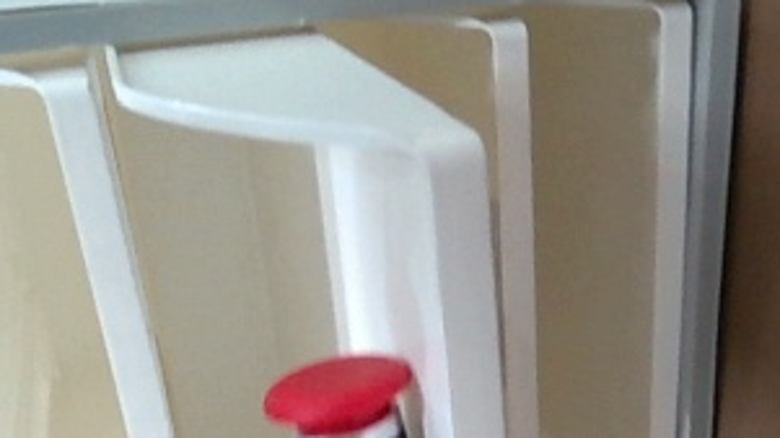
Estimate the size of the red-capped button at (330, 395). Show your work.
Real span ≈ 3.2 cm
Endpoints: (268, 395), (397, 395)
Span in the image = 397 − 268 = 129 px
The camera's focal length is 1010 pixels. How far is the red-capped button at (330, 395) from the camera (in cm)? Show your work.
Depth = focal length × real span / span in the image = 1010 × 3.2 / 129 = 25.1 cm
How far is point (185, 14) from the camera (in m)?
0.280
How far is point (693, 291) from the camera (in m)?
0.393
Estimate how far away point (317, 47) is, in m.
0.283
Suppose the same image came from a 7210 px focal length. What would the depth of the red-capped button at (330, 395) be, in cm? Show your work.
Depth = focal length × real span / span in the image = 7210 × 3.2 / 129 = 178.9 cm
